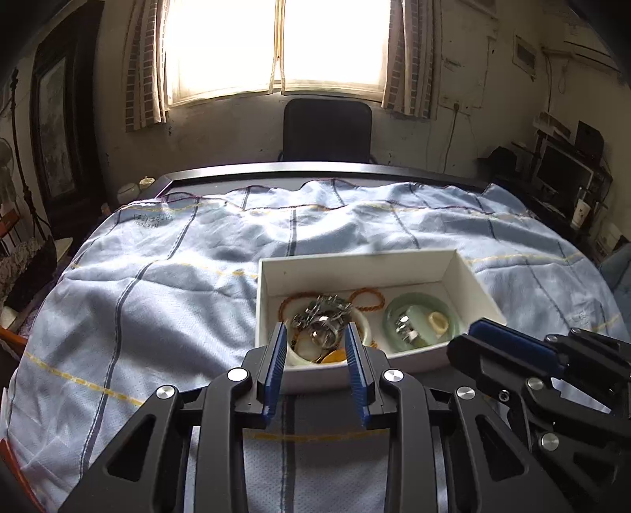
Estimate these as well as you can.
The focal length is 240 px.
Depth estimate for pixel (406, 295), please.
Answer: 215 millimeters
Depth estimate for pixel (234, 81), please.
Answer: 874 millimeters
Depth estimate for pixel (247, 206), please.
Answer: 369 millimeters
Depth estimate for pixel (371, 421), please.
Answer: 65 millimeters
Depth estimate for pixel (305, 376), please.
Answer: 130 millimeters
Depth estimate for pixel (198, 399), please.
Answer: 69 millimeters
